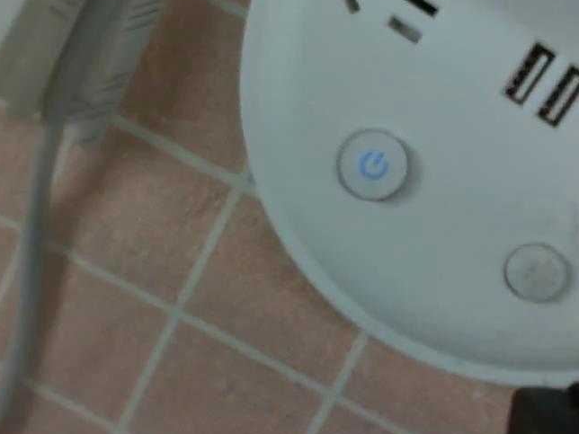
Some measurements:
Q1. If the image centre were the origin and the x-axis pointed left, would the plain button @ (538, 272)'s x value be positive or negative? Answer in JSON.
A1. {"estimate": "negative"}

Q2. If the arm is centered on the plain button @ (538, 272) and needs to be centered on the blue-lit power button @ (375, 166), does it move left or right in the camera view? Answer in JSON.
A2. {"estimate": "left"}

